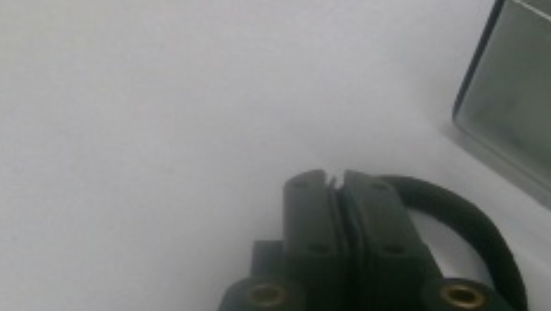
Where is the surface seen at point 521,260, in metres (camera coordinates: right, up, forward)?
(0.054, -0.023, 0.109)

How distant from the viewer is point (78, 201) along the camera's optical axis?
0.12 metres

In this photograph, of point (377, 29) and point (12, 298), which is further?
point (377, 29)

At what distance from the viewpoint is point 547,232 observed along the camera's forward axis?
11.3 centimetres

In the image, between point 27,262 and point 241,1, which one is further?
point 241,1

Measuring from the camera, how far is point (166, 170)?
0.12 m

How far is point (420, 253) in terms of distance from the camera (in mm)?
75

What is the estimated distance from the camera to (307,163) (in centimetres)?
12.4

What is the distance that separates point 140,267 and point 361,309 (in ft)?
0.17

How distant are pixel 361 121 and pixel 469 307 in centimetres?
7.2

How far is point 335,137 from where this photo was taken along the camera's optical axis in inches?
5.04

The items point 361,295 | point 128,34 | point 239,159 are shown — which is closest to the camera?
point 361,295

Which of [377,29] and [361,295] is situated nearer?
[361,295]

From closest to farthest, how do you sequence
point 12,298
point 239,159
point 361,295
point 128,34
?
point 361,295 → point 12,298 → point 239,159 → point 128,34

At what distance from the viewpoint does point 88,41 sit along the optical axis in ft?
0.48

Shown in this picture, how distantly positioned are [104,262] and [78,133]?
0.04 metres

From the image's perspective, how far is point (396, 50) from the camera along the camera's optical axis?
0.15 m

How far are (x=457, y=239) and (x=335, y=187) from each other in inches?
1.00

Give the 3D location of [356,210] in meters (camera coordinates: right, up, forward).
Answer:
(0.014, -0.010, 0.087)

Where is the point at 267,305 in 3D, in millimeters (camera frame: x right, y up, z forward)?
(-1, -21, 69)

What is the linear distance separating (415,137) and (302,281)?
0.215 ft

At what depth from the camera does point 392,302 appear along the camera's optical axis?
0.07 meters
